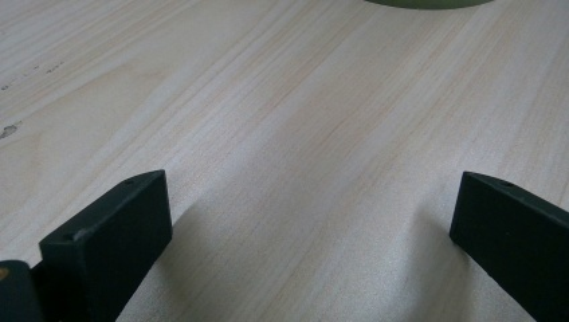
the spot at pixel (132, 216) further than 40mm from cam Yes
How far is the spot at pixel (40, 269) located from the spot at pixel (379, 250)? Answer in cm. roughly 8.9cm
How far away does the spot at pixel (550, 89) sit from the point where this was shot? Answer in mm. 128mm, roughly.
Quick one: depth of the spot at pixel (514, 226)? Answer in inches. Roughly 2.7in.
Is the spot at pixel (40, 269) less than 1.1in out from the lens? No
